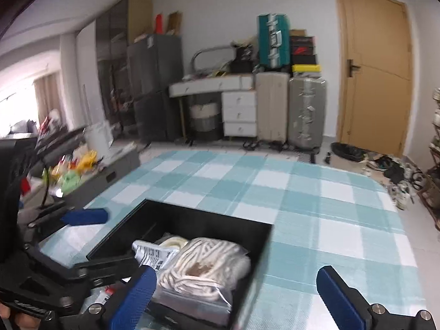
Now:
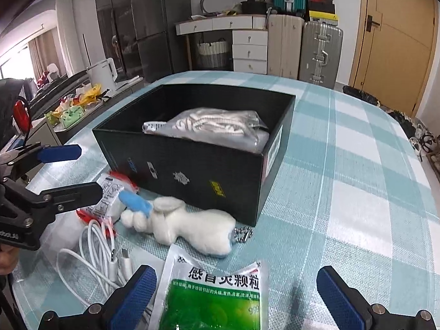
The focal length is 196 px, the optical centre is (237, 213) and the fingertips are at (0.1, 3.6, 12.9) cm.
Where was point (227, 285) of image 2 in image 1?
out of view
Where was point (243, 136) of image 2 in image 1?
[218, 300]
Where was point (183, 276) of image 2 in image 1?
out of view
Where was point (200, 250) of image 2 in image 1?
out of view
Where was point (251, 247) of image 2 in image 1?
out of view
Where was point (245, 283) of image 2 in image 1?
out of view
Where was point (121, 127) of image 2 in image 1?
[112, 252]
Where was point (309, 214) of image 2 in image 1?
out of view
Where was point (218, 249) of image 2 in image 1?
out of view
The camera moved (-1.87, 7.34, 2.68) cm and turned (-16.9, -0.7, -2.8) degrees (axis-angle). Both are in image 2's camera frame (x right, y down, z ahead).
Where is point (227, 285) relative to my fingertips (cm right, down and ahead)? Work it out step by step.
Same point in image 1: out of view, so can't triangulate
Estimated depth ≈ 11.7 cm
Right of the camera ≈ -0.6 cm
Down from the camera ≈ 4.5 cm
Offset = (right, down, depth) − fingertips = (-0.6, 4.5, 11.7) − (0.1, 3.6, 12.9) = (-0.7, 0.9, -1.2) cm
Between the fingers? yes
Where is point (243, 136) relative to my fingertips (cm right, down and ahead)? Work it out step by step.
Same point in image 1: (218, 300)
Lens distortion: too large to triangulate
Estimated depth ≈ 12.2 cm
Right of the camera ≈ 0.4 cm
Down from the camera ≈ -5.1 cm
Offset = (right, down, depth) − fingertips = (0.4, -5.1, 12.2) − (0.1, 3.6, 12.9) = (0.3, -8.7, -0.7) cm
Between the fingers? no
